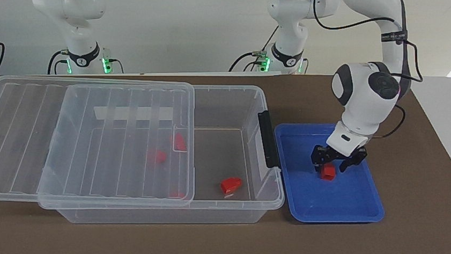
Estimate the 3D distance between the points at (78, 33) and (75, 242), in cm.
74.3
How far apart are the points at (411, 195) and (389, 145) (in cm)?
17.6
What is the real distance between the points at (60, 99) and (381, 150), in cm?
100.6
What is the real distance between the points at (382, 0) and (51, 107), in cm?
86.8
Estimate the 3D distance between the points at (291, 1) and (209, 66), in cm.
96.6
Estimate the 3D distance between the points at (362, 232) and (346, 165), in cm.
19.1
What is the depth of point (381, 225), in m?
0.916
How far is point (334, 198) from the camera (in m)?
0.958
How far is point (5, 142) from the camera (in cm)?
83.6
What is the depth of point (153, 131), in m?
0.876
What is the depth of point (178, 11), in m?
1.733
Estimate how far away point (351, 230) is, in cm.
90.4
